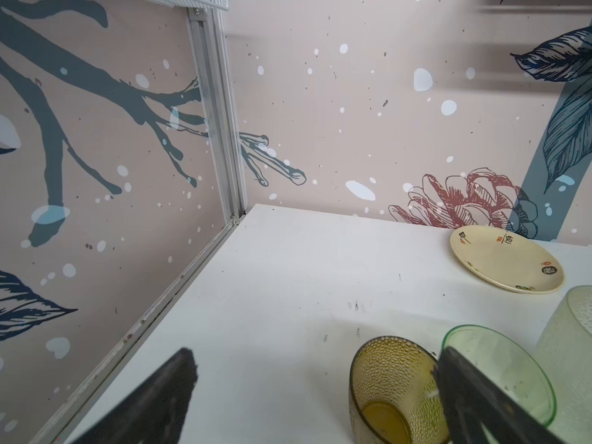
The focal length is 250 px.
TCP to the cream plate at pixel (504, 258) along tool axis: 0.27 meters
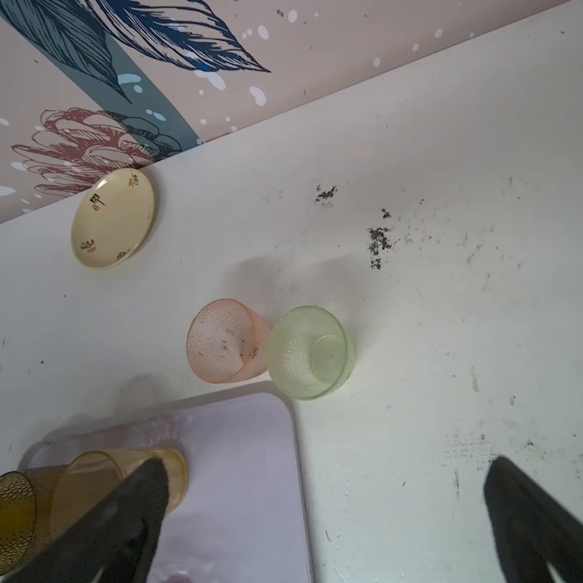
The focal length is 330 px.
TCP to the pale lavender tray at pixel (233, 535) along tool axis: 0.13 meters
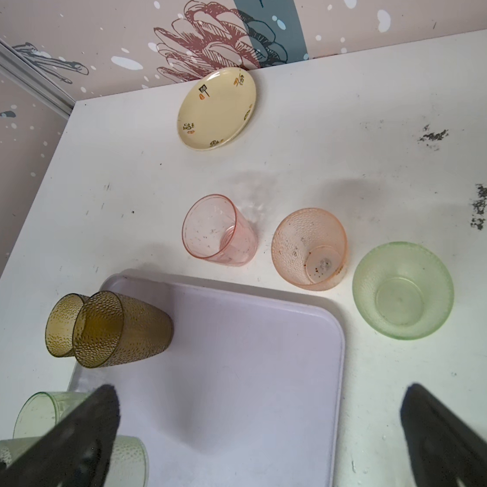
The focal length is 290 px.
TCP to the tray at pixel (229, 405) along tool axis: 0.16 meters
